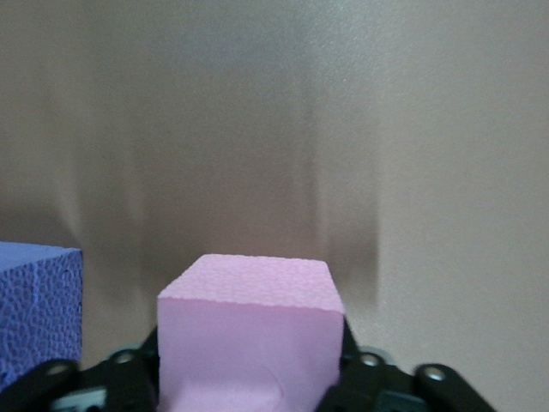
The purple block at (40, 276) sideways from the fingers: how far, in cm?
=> 9.1 centimetres to the left
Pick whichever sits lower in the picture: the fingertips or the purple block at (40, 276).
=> The fingertips
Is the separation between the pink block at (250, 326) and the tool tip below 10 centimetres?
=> Yes
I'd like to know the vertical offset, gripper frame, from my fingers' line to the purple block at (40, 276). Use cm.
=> 3.5 centimetres up
